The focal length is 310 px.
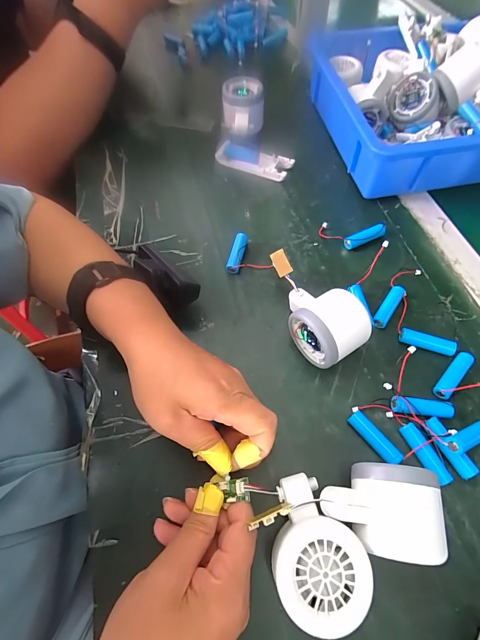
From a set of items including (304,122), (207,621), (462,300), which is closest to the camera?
(207,621)

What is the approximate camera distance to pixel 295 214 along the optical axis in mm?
389

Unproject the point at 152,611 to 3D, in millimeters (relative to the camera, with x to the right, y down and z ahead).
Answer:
(-46, 157, 161)

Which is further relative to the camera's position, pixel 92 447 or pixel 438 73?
pixel 438 73

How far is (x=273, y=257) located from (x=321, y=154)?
22.5cm

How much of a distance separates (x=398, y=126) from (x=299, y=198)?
0.572ft

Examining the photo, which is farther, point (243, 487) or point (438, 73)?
point (438, 73)

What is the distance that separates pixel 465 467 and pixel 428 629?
113mm

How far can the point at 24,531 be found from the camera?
21.8cm

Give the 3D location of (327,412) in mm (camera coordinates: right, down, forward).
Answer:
(81, 85, 270)

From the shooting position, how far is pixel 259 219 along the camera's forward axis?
39.0 cm

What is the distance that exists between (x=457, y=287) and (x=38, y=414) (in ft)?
1.370

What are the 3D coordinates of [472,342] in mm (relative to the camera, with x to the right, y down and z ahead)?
(236, 23, 293)

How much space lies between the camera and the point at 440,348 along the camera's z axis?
0.281 metres

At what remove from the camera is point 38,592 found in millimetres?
215

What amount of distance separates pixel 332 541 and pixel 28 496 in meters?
0.210

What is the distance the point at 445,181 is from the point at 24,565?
551 millimetres

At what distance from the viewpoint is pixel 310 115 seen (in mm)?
494

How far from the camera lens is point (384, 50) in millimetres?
443

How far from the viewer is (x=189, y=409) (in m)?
0.203

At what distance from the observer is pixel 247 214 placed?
0.396 metres

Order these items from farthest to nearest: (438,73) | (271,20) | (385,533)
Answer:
(271,20)
(438,73)
(385,533)
